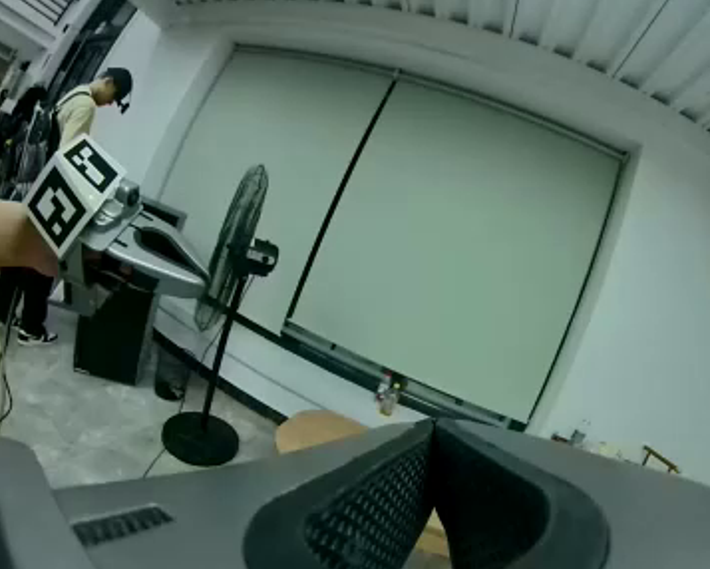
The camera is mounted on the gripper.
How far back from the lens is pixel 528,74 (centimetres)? Around 138.1 centimetres
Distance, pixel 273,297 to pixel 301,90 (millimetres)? Around 1572 millimetres
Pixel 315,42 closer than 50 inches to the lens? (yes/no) No
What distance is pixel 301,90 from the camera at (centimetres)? Around 216.3 centimetres
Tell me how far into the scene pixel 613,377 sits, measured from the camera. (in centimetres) Around 125.7 centimetres
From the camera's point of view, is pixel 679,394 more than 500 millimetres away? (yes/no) Yes
